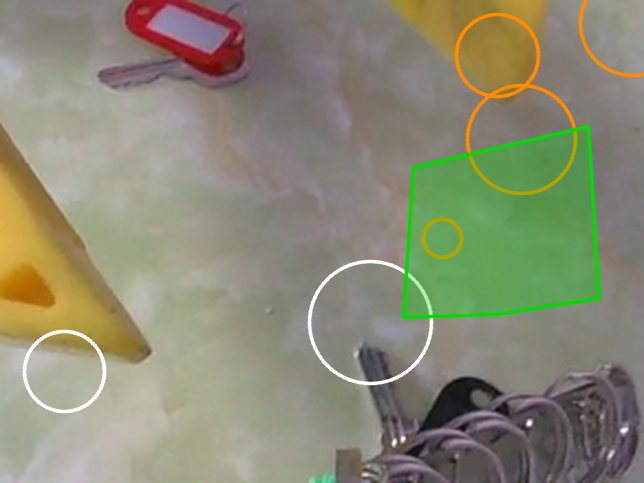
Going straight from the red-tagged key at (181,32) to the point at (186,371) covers 12.8 cm.
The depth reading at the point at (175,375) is 25.5 cm.
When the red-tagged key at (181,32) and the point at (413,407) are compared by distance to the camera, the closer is the point at (413,407).
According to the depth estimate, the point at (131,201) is 28.2 cm from the camera.
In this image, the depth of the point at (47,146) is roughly 29.0 cm.
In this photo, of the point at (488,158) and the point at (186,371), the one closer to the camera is the point at (186,371).
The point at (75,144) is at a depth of 29.1 cm.
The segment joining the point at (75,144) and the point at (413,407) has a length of 14.2 cm.
